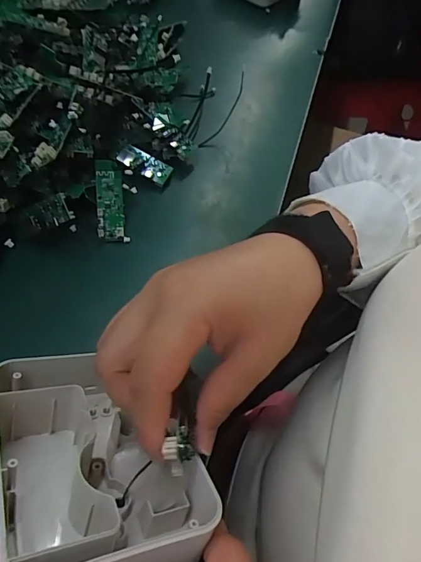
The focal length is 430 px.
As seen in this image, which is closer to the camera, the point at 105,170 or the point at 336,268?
the point at 336,268

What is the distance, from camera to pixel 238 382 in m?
0.216

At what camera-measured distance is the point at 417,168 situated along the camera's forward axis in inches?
10.57

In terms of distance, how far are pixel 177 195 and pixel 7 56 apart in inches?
8.81

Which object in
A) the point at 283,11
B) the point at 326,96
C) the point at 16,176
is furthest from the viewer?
the point at 326,96

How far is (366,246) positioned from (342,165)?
0.084 metres

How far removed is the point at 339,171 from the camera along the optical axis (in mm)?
308

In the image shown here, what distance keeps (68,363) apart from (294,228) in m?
0.160

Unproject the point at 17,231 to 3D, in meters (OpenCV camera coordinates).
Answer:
(-0.163, -0.042, 0.362)

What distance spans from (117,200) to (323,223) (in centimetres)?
20.9

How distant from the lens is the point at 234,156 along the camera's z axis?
0.454m

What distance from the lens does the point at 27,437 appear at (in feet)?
0.828

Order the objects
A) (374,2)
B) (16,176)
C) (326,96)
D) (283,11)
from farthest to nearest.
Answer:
(326,96) → (374,2) → (283,11) → (16,176)

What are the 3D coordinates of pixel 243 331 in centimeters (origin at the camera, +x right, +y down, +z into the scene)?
(1.6, 2.4, 20.4)

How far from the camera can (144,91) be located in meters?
0.466

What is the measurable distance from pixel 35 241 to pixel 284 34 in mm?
485

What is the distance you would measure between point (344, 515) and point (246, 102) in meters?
0.445

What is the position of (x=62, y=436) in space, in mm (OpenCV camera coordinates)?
(-90, 95, 260)

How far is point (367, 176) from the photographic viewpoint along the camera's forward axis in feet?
0.943

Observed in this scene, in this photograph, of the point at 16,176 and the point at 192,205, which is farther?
the point at 192,205

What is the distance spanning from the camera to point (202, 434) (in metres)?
0.224

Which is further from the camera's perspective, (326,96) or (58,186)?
(326,96)

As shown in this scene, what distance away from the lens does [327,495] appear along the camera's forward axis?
20.9cm
